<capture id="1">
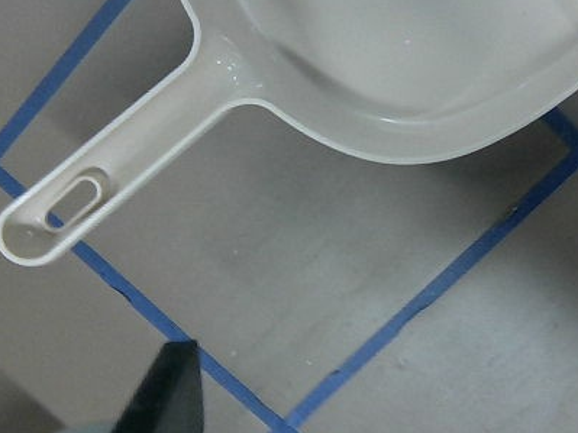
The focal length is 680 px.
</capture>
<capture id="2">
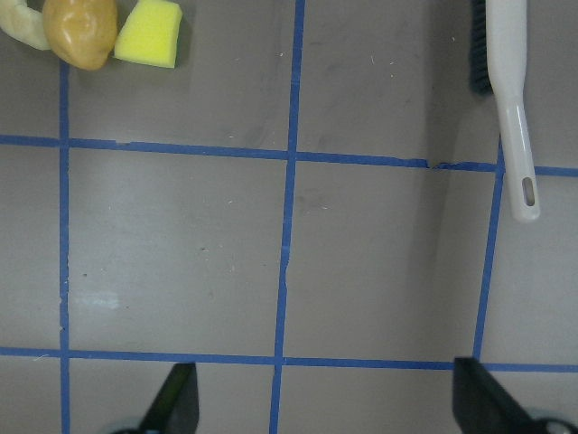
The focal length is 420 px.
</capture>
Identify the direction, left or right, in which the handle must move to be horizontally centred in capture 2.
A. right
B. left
B. left
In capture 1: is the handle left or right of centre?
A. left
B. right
A. left
